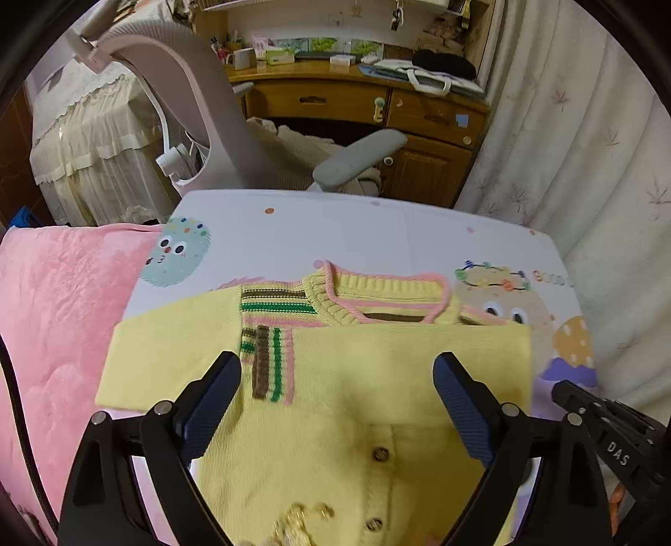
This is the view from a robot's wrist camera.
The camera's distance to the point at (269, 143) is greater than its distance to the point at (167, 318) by 26.5 cm.
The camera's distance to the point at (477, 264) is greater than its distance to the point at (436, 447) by 12.6 cm.
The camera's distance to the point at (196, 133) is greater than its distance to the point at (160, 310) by 16.0 cm.
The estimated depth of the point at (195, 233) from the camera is 31.7 cm.
